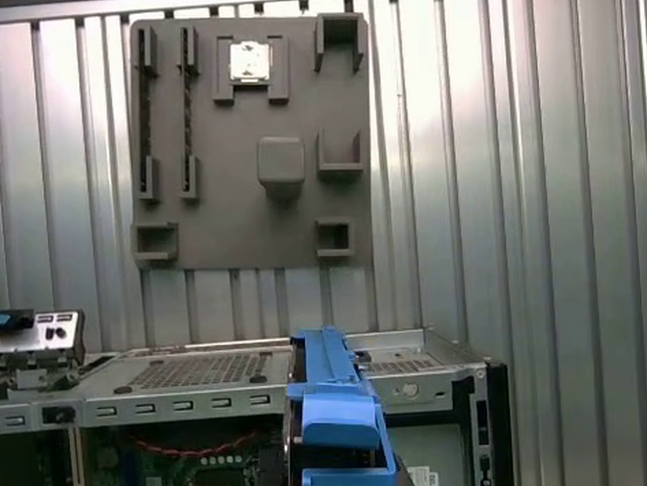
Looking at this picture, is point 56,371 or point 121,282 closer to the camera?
point 56,371

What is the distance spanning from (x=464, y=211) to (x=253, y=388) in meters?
0.273

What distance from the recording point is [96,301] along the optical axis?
18.57 inches

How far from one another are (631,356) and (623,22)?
30.1 centimetres

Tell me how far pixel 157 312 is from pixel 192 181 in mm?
122

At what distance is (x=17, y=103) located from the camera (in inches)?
18.56

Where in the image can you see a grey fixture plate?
(249, 136)

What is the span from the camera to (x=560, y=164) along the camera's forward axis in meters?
0.497

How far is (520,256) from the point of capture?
493 millimetres

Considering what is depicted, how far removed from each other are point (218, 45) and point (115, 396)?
0.306 meters

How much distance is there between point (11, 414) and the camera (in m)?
0.296

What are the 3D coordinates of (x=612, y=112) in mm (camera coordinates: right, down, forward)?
(260, -117, 501)

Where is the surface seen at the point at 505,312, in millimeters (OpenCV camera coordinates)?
(163, 63, 491)

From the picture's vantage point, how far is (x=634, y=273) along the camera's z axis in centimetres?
49.8

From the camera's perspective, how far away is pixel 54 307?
18.50 inches

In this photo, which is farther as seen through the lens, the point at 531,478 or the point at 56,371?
the point at 531,478

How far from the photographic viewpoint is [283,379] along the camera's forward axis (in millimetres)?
318

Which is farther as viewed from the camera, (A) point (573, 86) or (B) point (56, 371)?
(A) point (573, 86)
